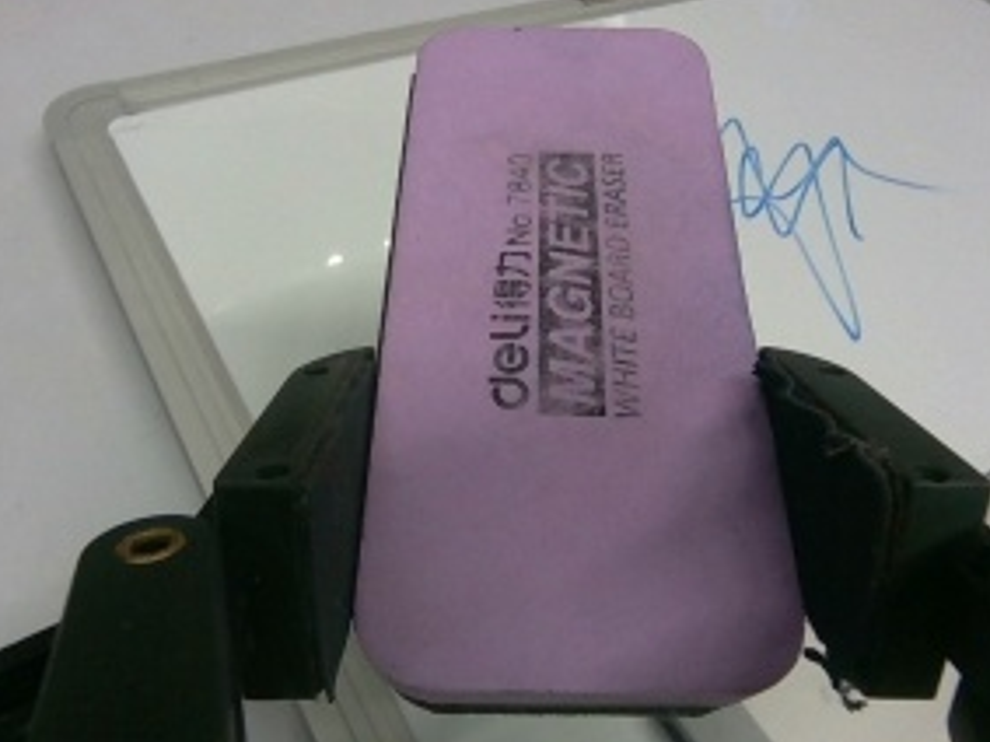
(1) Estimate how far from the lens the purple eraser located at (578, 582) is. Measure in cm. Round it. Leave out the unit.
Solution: 8
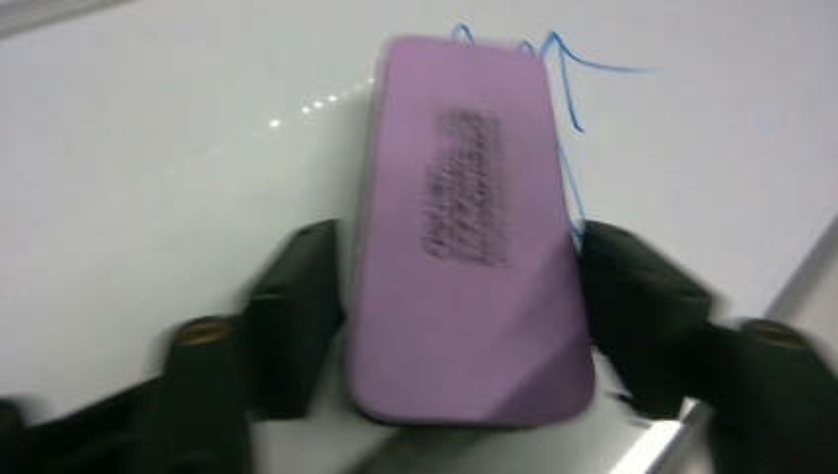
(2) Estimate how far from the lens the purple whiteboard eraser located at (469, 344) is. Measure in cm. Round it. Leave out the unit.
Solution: 8
